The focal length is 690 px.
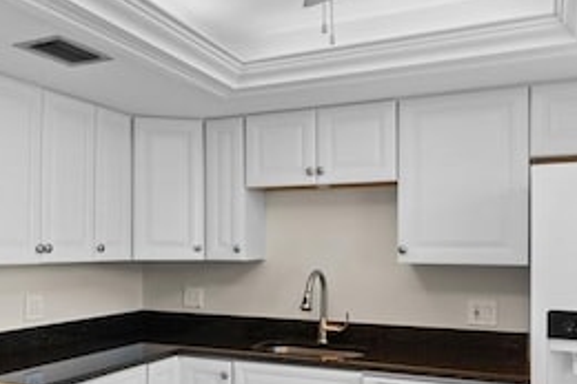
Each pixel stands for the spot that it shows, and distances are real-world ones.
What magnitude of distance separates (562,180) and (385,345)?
1.28 metres

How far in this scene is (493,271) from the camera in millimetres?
3370

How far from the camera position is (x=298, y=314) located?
145 inches

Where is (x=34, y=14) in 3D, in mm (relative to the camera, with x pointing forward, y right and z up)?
(1991, -752, 524)

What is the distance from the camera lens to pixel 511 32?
8.83 feet

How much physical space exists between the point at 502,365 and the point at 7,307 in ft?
7.04

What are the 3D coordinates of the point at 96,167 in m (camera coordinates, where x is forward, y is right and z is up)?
(3.21, -0.92, 0.12)

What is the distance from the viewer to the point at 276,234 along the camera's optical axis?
148 inches

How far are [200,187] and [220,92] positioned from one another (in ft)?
2.26

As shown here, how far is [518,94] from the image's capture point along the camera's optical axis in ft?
10.3

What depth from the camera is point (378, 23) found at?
2944mm

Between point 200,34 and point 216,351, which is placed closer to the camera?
point 200,34

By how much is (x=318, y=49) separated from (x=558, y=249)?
3.80 ft

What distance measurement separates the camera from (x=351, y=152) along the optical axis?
11.1ft

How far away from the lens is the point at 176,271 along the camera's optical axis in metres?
3.94

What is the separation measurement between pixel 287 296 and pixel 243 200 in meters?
0.58

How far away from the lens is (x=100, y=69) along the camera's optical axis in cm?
264

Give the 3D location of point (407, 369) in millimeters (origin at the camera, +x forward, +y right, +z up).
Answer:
(2857, 456, -716)

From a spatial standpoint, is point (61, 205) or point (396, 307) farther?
point (396, 307)

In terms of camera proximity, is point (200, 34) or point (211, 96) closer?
point (200, 34)

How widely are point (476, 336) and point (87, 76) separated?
209 centimetres
